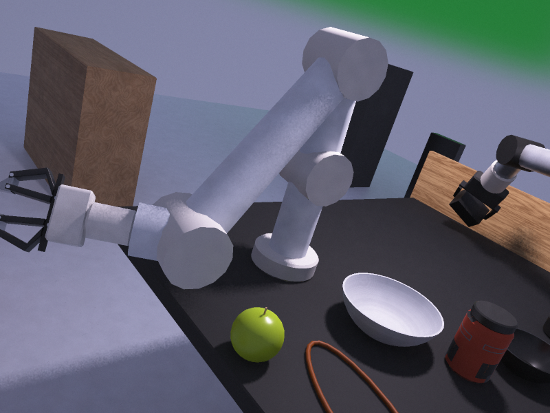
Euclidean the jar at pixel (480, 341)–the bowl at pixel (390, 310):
6.5 inches
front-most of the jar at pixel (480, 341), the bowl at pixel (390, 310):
the jar
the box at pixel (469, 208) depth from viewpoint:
51.0 inches
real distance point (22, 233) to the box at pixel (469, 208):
67.6 inches
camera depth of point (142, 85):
82.9 inches
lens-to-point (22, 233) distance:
75.7 inches
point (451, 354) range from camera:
27.8 inches
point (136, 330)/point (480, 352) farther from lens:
point (136, 330)
